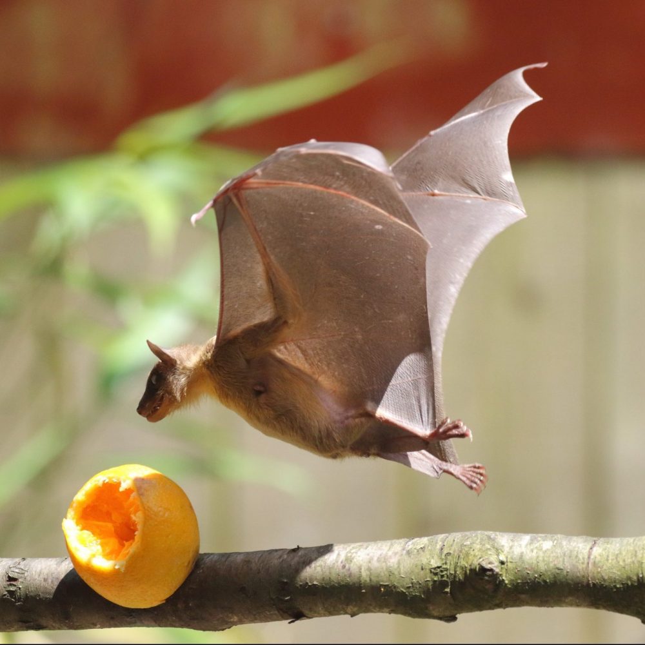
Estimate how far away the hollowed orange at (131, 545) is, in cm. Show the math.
Edges: (131, 464), (131, 608)
Physical span ~ 7.4 cm
Apparent span = 608 - 464 = 144 px
Focal length ~ 12710 px
Distance from the camera = focal length * physical span / apparent span = 12710 * 7.4 / 144 = 653.2 cm
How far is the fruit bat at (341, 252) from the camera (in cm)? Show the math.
Edges: (539, 63), (475, 492)
Physical span ~ 22.5 cm
Apparent span = sqrt((539 - 475)**2 + (492 - 63)**2) = 434 px
Distance from the camera = focal length * physical span / apparent span = 12710 * 22.5 / 434 = 658.9 cm
